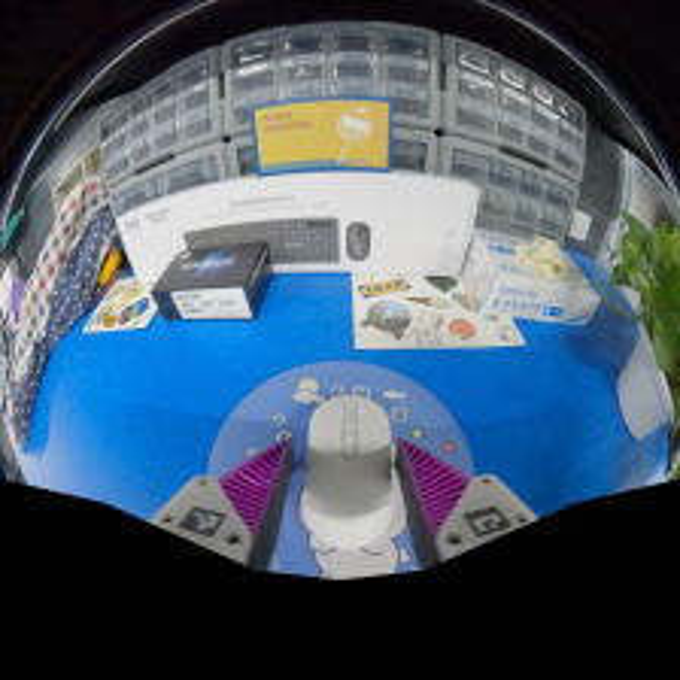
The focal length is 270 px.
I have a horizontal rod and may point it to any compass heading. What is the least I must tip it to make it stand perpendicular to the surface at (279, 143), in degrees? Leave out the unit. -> 1
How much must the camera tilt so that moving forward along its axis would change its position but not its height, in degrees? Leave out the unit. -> 49
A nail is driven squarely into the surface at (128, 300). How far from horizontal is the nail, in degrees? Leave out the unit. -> 90
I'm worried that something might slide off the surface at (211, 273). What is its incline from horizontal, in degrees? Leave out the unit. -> 4
